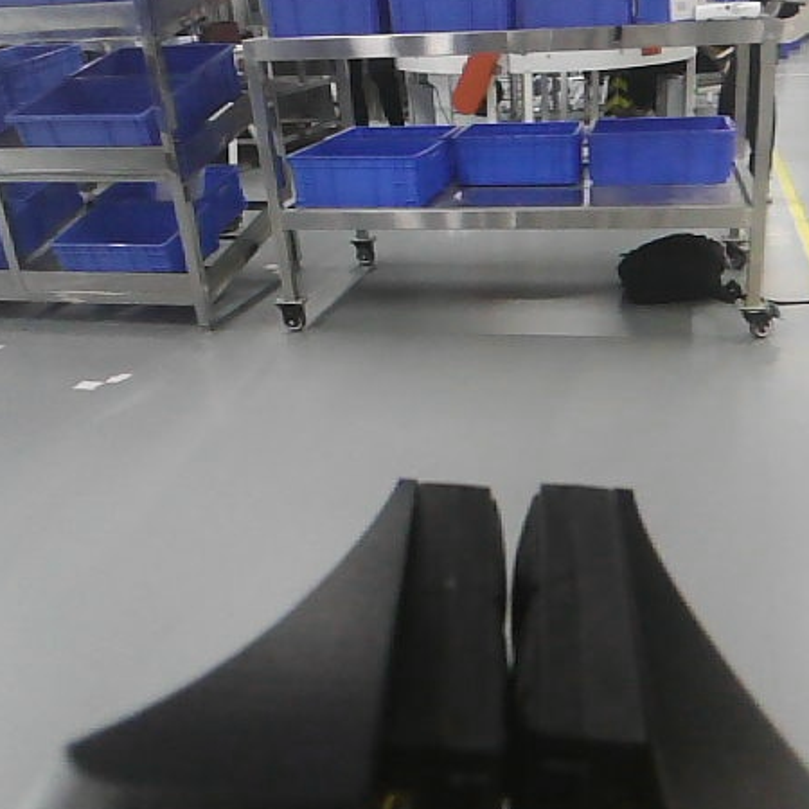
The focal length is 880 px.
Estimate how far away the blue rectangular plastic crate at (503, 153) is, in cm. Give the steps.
Real size ≈ 40.0 cm
Edge pixels: (456, 155), (581, 152)
Size in the image = √((581 - 456)² + (155 - 152)²) = 125 px
Depth = focal length · real size / size in the image = 880 · 40.0 / 125 = 281.6 cm
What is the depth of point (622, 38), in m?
2.313
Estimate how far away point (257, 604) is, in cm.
151.7
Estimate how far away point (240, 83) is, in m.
3.162
